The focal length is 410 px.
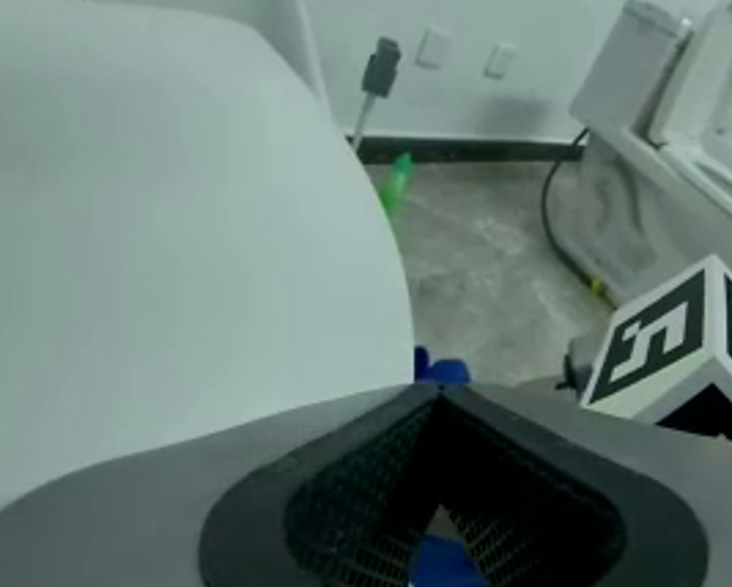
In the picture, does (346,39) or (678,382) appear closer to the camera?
(678,382)

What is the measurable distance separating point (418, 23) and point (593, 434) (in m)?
0.94

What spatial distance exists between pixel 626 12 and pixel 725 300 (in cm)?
96.3

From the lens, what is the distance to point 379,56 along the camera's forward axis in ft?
2.09

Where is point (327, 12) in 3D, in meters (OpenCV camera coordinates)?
(-0.091, -0.547, 0.691)

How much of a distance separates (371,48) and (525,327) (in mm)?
707

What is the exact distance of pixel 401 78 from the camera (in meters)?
0.89

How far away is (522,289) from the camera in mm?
939

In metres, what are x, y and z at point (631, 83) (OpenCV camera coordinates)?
(0.602, -0.452, 0.727)

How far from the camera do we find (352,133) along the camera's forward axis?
96.1 cm

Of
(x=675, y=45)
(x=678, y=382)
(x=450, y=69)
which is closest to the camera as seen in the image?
(x=678, y=382)

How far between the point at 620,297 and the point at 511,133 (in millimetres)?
626

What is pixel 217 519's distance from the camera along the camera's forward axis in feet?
0.21

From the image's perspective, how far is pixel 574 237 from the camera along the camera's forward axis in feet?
3.53

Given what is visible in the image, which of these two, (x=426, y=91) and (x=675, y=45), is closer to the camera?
(x=675, y=45)

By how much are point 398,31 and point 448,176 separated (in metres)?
0.47

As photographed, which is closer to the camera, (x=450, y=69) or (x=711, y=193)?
(x=711, y=193)

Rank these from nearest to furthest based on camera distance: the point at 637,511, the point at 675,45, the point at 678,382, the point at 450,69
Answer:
the point at 637,511 < the point at 678,382 < the point at 675,45 < the point at 450,69

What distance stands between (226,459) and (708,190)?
1009mm

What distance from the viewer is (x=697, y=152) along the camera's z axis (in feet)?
2.66

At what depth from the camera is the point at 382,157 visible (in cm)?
106.9

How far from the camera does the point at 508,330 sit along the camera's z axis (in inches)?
33.39

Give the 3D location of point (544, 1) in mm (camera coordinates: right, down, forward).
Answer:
(462, -751, 830)
